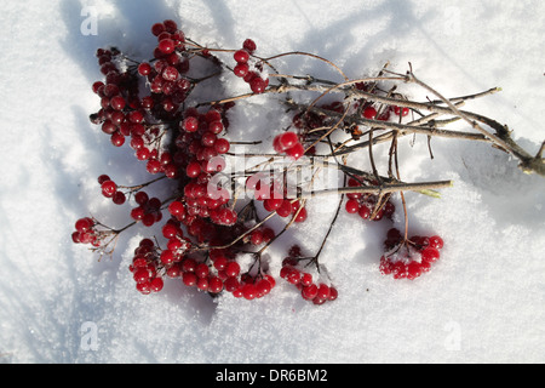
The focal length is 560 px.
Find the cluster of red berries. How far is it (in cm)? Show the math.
Position in the image: (409, 255)
Opposite edges: (380, 262), (442, 246)
Span in the image = sqrt((442 - 380)^2 + (262 - 246)^2) = 64 px
Real span ≈ 5.2 cm
Distance from the camera = focal length * real span / span in the image = 560 * 5.2 / 64 = 45.5 cm
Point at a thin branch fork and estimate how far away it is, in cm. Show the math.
Position in the image: (380, 188)
Opposite edges: (300, 195), (452, 183)
Span in the image = sqrt((452 - 300)^2 + (195 - 183)^2) = 152 px
Real span ≈ 10.6 cm
Distance from the camera = focal length * real span / span in the image = 560 * 10.6 / 152 = 39.1 cm
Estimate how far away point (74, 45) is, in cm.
48.9
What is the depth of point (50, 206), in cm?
50.3
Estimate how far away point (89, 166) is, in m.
0.500
